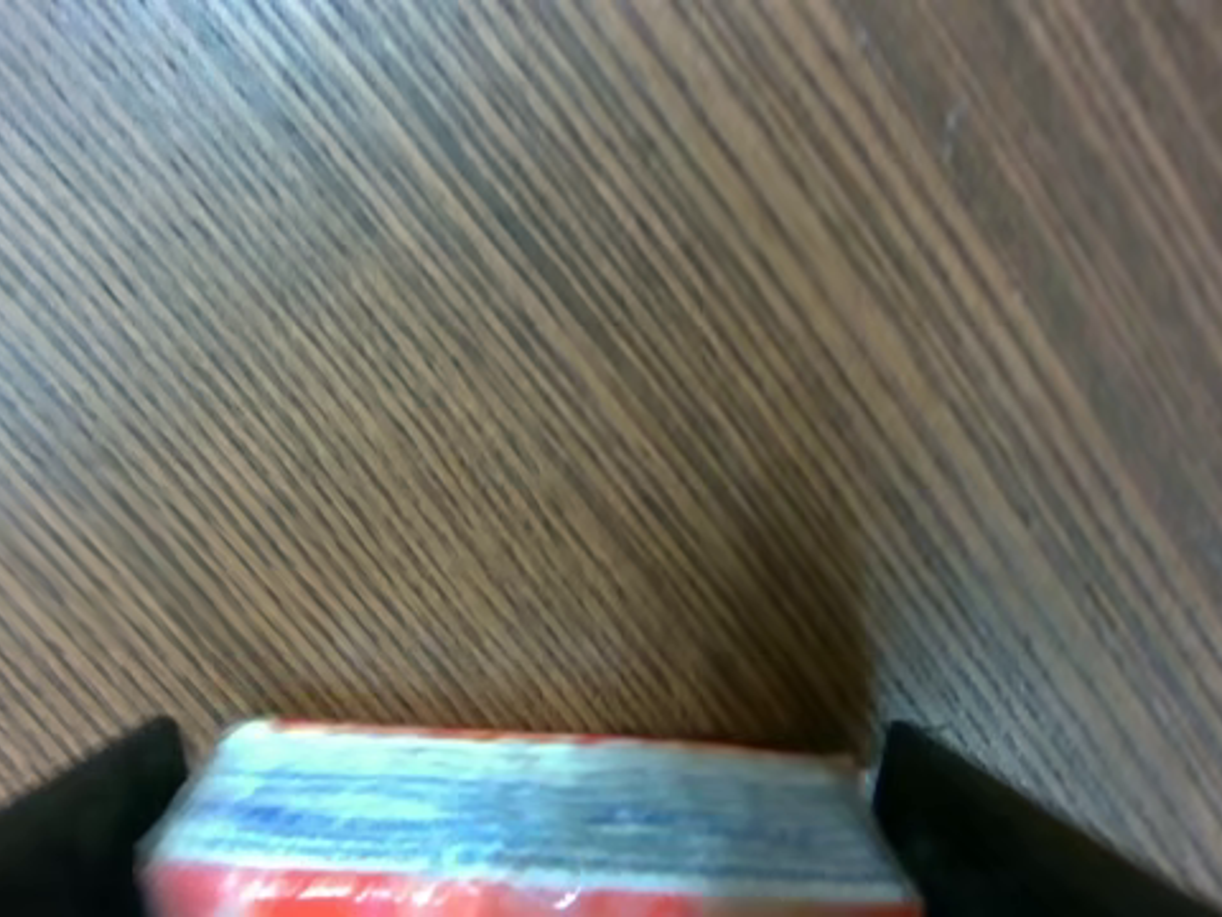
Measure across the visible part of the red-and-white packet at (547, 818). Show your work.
Real size ≈ 7.5 cm
Edge pixels: (166, 818), (869, 818)
Apparent size = 869 - 166 = 703 px
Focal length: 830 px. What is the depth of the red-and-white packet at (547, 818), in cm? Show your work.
Distance from the camera = focal length × real size / apparent size = 830 × 7.5 / 703 = 8.9 cm
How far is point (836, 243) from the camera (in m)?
0.094
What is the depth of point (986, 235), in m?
0.093
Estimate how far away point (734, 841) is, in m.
0.083
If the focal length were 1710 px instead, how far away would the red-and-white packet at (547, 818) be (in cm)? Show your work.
Distance from the camera = focal length × real size / apparent size = 1710 × 7.5 / 703 = 18.2 cm
